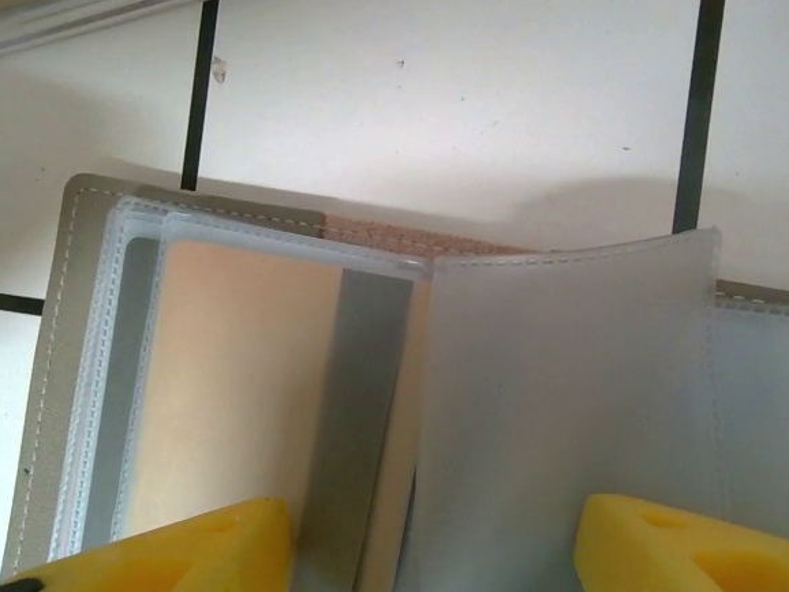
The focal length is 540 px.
Input: my fingertips and the card holder near x=53, y=401, less than 10 cm apart?
Output: Yep.
